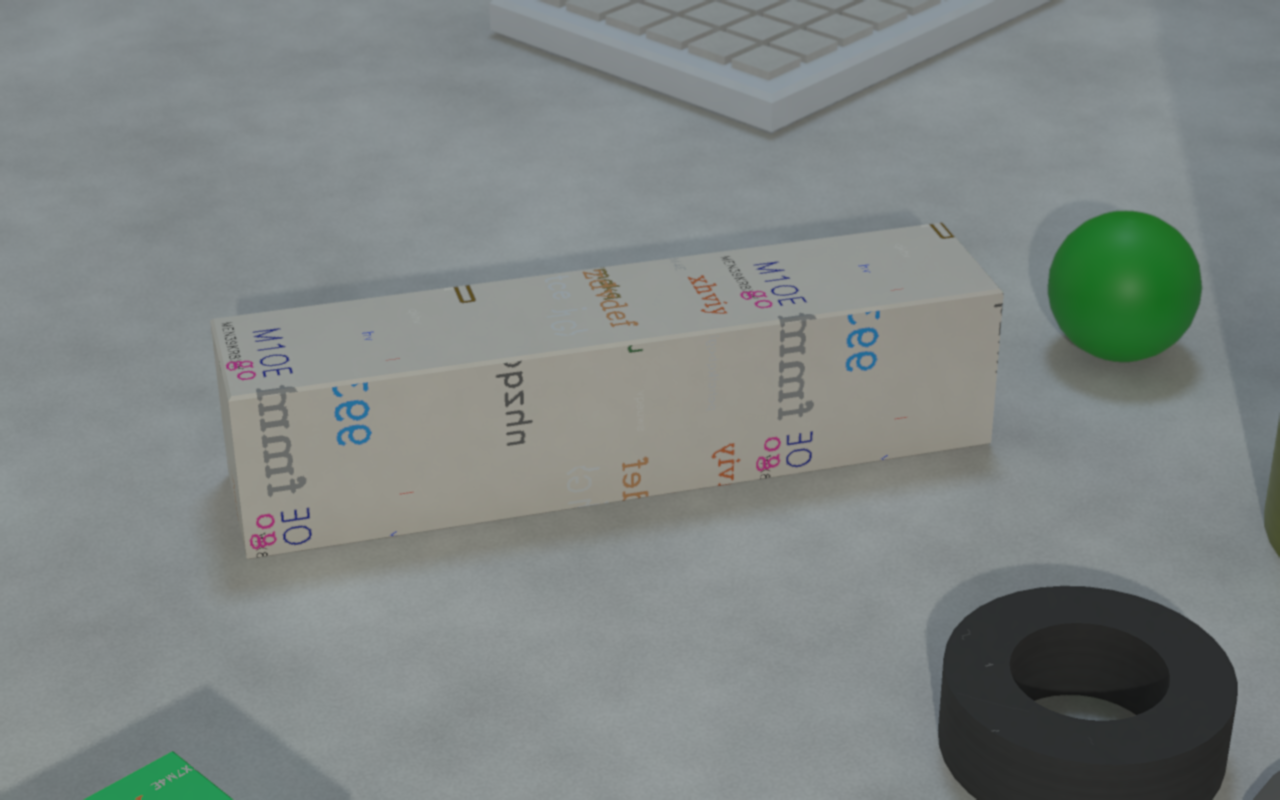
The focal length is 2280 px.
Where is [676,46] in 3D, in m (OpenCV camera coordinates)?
(0.012, -0.117, 0.757)

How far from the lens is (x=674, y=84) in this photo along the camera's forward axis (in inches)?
29.54

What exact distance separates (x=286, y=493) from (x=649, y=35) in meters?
0.293

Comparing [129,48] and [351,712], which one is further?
[129,48]

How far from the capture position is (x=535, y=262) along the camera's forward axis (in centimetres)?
65.6

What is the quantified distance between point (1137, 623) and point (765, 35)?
1.103ft

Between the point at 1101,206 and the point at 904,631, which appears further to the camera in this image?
the point at 1101,206

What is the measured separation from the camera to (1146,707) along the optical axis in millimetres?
474

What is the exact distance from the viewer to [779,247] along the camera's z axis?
566 millimetres

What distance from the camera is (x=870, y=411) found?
554mm

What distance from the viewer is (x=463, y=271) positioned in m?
0.652

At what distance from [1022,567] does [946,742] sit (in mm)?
74

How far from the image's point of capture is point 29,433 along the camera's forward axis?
1.895 feet

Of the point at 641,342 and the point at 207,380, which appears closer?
the point at 641,342

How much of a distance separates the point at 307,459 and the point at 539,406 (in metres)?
0.055

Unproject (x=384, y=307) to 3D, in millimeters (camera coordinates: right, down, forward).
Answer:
(-61, -22, 541)

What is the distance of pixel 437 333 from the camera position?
0.530 meters
